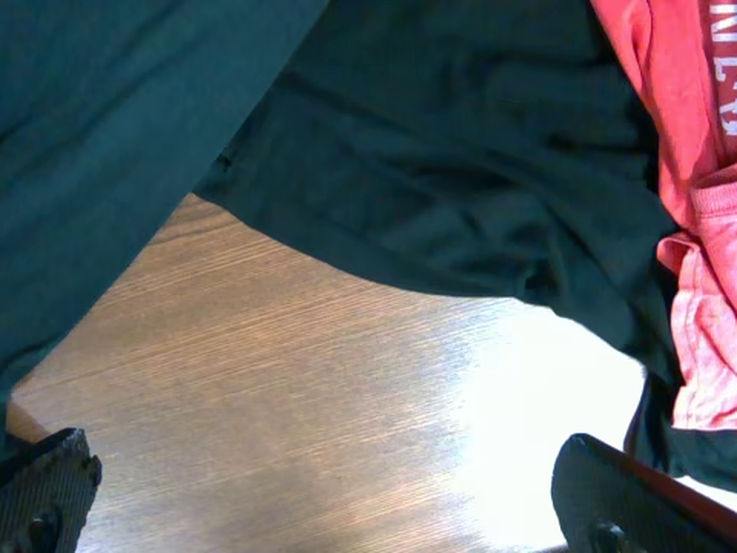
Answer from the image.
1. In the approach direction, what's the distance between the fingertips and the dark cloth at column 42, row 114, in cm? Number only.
28.2
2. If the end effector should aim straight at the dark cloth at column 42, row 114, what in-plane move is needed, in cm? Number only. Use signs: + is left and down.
+19.5, -3.0
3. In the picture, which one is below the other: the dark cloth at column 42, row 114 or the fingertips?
the fingertips
